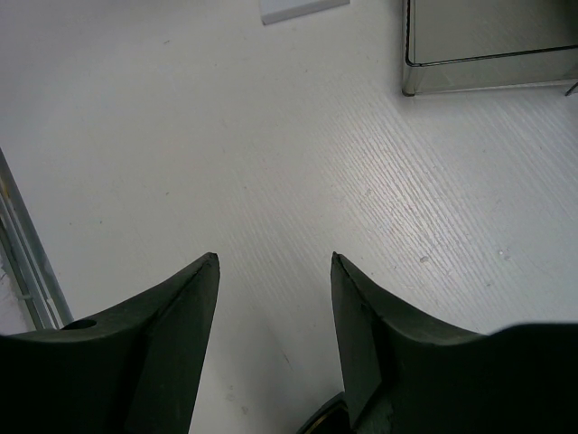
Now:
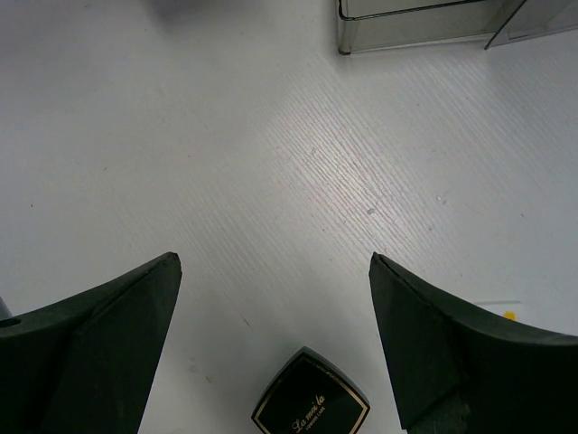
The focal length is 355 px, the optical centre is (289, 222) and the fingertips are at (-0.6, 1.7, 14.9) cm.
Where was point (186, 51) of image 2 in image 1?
[251, 86]
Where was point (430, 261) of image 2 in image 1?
[486, 320]
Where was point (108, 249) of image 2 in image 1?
[163, 270]
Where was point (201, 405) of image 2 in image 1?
out of view
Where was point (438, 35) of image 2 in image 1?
[513, 80]
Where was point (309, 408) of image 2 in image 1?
out of view
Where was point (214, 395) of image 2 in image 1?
[248, 427]
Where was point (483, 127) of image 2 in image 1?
[558, 179]
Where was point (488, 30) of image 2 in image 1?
[570, 75]
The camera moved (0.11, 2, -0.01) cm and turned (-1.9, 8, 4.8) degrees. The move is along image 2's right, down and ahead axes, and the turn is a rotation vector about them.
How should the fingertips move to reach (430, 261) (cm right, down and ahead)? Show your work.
Same point in image 1: (486, 320)
Lens distortion: small
Without the rotation = (486, 320) rotated by (1.9, -8, -4.8) degrees = (431, 288)
Shift in y = 288 − 261 = 27 px
Pixels from centre = 288 − 222 = 66 px
Depth = (focal length × move down − pixels from centre × move ahead) ÷ shift = (355 × 2 − 66 × (-0.01)) ÷ 27 = (710 − (-0.66)) ÷ 27 = 710.66 ÷ 27 = 26.3 cm
Right of the camera = (x − centre x) × depth ÷ focal length = (430 − 289) × 26.3 ÷ 355 = 10.4 cm
Down from the camera = (y − centre y) × depth ÷ focal length = (261 − 222) × 26.3 ÷ 355 = 2.9 cm
Offset = (right, down, depth) − fingertips = (10.4, 2.9, 26.3) − (-0.6, 1.7, 14.9) = (11.0, 1.2, 11.4) cm
Is that point where the fingertips would close? no
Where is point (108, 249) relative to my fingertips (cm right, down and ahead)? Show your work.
Same point in image 1: (163, 270)
Lens distortion: small
Without the rotation = (163, 270) rotated by (1.9, -8, -4.8) degrees = (109, 274)
Shift in y = 274 − 249 = 25 px
Pixels from centre = 274 − 222 = 52 px
Depth = (focal length × move down − pixels from centre × move ahead) ÷ shift = (355 × 2 − 52 × (-0.01)) ÷ 25 = (710 − (-0.52)) ÷ 25 = 710.52 ÷ 25 = 28.4 cm
Right of the camera = (x − centre x) × depth ÷ focal length = (108 − 289) × 28.4 ÷ 355 = -14.5 cm
Down from the camera = (y − centre y) × depth ÷ focal length = (249 − 222) × 28.4 ÷ 355 = 2.2 cm
Offset = (right, down, depth) − fingertips = (-14.5, 2.2, 28.4) − (-0.6, 1.7, 14.9) = (-13.9, 0.5, 13.5) cm
Is that point where the fingertips would close? no
